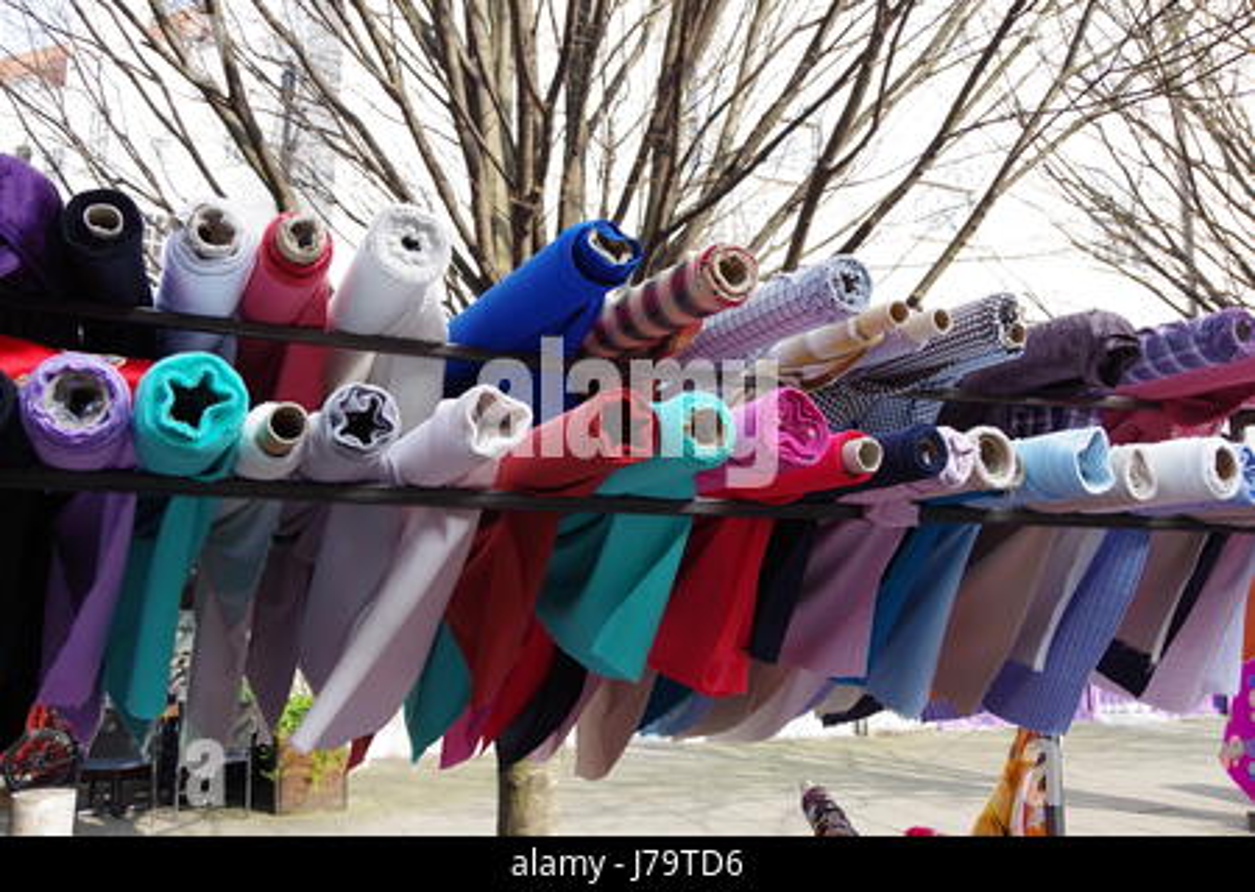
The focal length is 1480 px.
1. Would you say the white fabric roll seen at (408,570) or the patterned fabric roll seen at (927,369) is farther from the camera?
the patterned fabric roll
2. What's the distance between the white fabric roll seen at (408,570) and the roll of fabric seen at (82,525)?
1.3 feet
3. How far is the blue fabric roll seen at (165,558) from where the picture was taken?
6.0 feet
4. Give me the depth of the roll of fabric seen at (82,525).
6.1 feet
